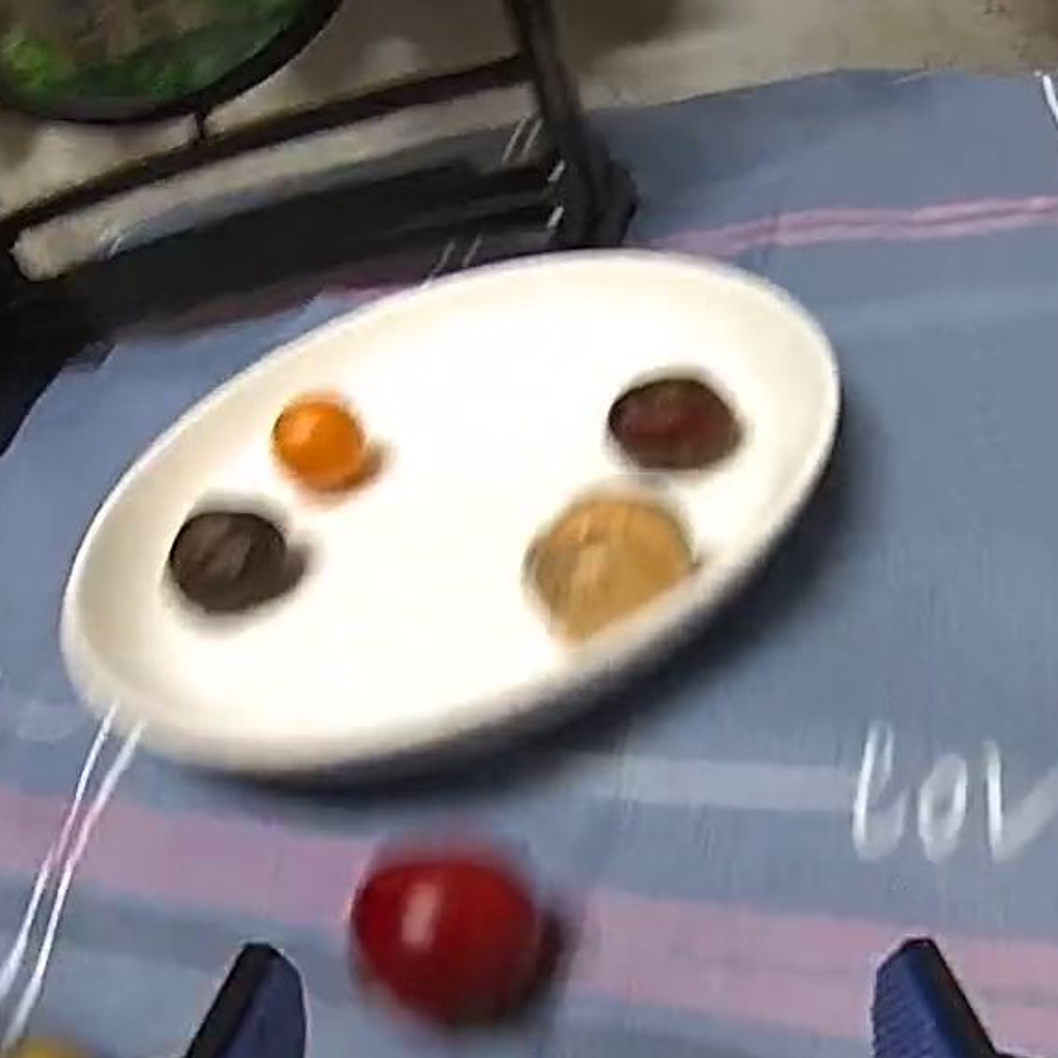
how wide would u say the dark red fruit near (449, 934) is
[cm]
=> about 4.0 cm
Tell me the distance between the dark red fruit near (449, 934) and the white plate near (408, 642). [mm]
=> about 127 mm
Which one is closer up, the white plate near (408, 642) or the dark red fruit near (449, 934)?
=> the dark red fruit
